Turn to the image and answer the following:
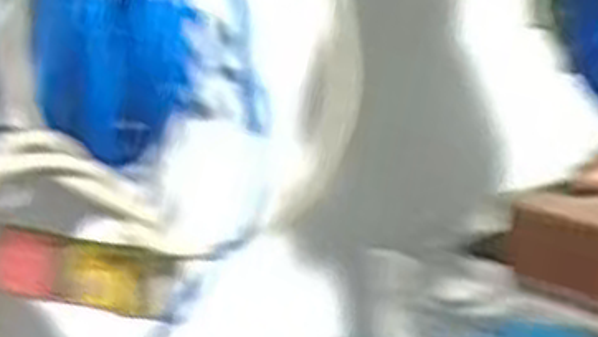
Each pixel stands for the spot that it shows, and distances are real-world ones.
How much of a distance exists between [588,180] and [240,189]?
23.6 cm

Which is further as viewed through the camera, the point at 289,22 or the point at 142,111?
the point at 289,22

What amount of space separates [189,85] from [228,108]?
0.032 m

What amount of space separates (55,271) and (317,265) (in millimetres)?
228

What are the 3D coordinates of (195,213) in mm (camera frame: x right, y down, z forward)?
(-66, 29, 795)

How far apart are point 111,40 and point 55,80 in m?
0.039

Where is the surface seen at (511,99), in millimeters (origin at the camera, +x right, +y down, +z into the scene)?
(151, -49, 912)

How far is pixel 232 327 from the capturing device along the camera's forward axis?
2.702 ft

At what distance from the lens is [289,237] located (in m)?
0.827

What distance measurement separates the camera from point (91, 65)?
0.595 metres

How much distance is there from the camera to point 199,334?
0.811 metres

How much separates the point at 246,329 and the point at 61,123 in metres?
0.262

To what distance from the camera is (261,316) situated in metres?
0.832

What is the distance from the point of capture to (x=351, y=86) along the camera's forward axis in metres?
0.851

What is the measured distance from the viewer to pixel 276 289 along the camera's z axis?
83.2 cm

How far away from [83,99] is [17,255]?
106 millimetres

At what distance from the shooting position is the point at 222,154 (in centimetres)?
79.7

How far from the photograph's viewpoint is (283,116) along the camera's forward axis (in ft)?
2.691

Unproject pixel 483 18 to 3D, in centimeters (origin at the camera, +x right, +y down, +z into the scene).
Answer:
(12.8, -10.4, 88.9)
